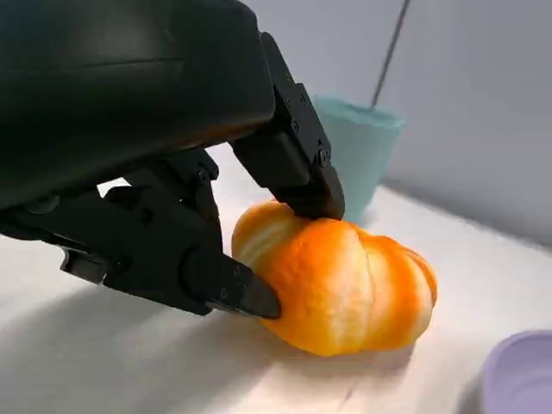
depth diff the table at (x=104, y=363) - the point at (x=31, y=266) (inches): -1.7
